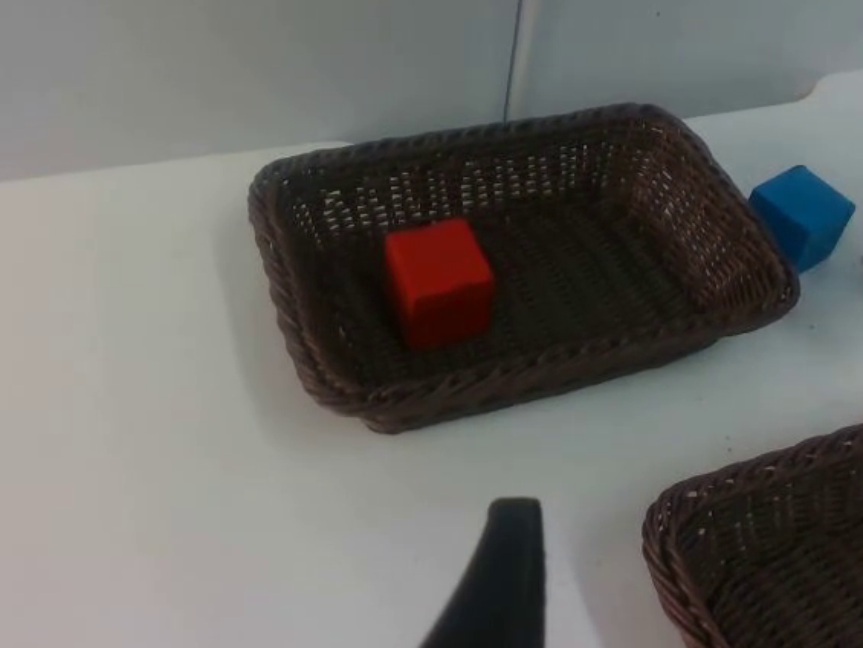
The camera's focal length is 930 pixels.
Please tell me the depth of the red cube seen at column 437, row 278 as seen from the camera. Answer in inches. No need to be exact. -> Approximately 20 in.
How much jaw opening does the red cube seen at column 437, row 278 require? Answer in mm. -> Approximately 56 mm.
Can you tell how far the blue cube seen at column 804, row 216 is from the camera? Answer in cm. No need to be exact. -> Around 61 cm.
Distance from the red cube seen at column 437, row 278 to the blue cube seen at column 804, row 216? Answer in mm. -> About 254 mm, straight-line.
